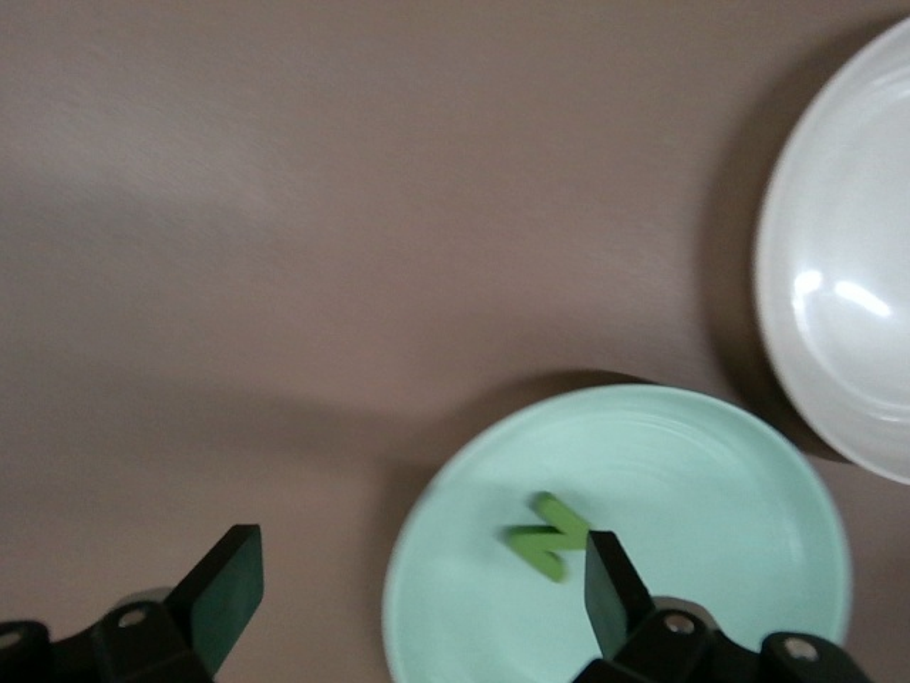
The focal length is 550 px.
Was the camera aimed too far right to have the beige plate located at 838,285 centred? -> no
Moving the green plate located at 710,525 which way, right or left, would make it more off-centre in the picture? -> right
